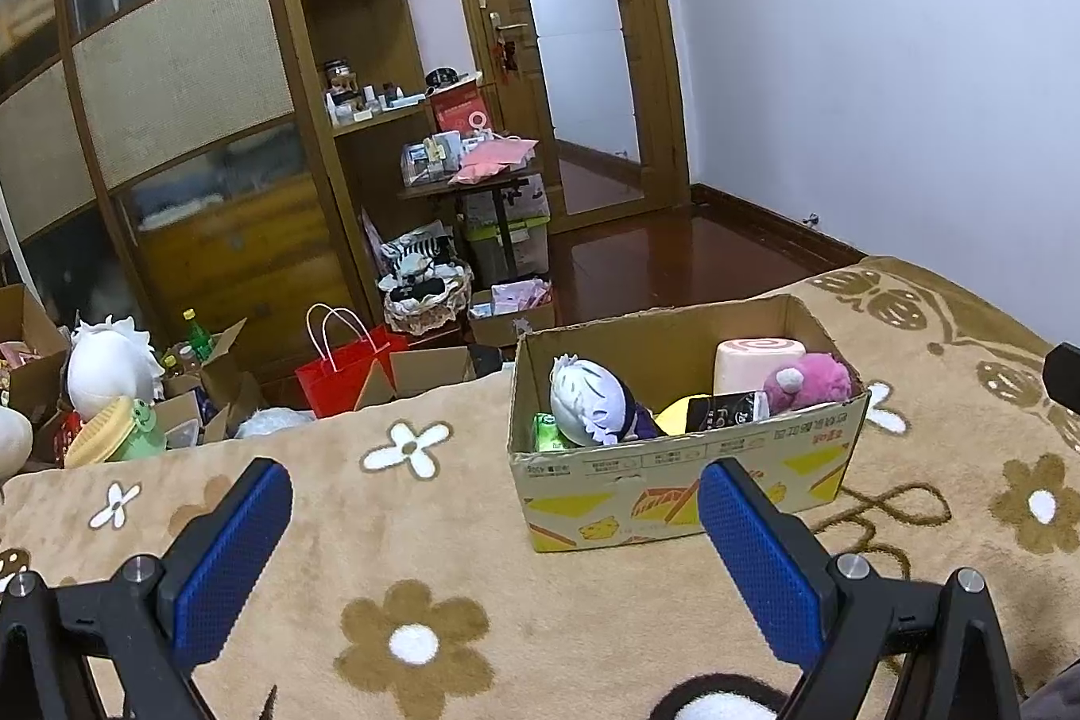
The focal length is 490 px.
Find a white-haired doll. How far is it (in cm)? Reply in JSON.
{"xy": [586, 399], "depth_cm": 29.8}
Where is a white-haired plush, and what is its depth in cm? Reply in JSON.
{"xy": [105, 359], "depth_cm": 75.2}
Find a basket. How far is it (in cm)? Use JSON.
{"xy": [423, 296], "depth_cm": 133.0}
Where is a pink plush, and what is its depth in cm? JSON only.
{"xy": [816, 379], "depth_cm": 26.4}
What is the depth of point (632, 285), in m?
1.644
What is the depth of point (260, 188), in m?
1.284
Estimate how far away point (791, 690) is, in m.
0.191
